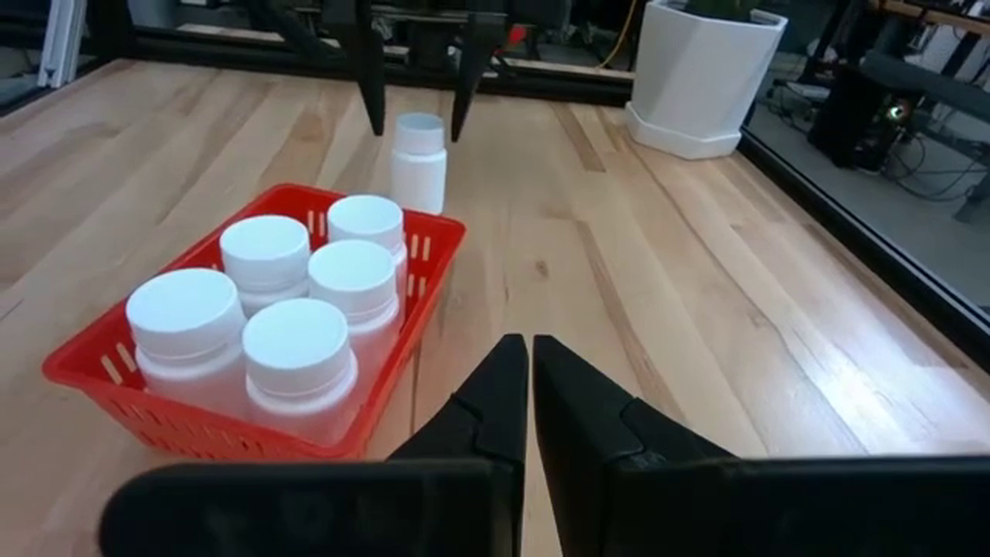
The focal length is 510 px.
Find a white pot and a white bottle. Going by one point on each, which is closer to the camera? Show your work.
White pot: at (703, 64), depth ≈ 48.8 cm
White bottle: at (300, 381), depth ≈ 16.7 cm
Comparison: 16.7 < 48.8
Answer: white bottle
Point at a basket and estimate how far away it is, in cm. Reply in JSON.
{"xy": [90, 365], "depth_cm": 17.9}
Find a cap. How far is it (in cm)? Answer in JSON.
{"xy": [183, 307], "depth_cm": 18.0}
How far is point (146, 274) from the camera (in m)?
0.296
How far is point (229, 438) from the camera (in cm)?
17.0
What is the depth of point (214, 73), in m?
0.584
